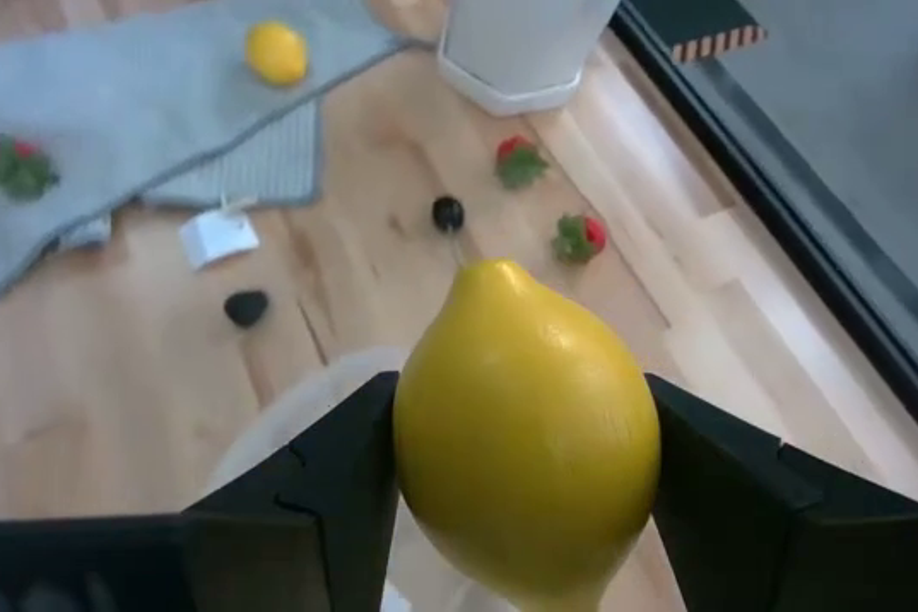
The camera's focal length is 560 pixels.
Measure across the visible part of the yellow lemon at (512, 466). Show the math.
Real span ≈ 4.6 cm
Opposite edges: (454, 567), (598, 318)
Span in pixels = √((598 - 454)² + (567 - 318)²) = 288 px
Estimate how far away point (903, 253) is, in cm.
166.3
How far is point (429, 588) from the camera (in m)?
0.31
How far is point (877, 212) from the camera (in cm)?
172.0
